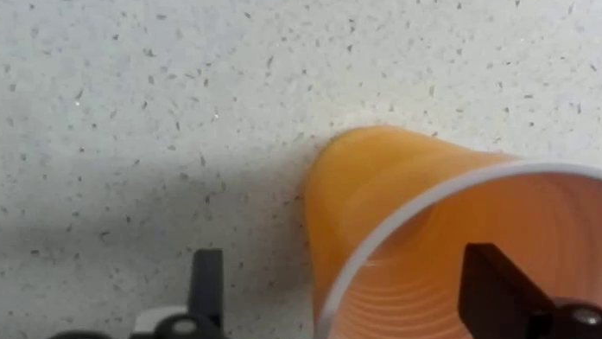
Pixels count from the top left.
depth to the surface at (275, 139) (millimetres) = 253
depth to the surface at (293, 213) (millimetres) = 263
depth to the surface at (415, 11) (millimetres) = 249
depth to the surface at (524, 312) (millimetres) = 135
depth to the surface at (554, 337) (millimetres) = 120
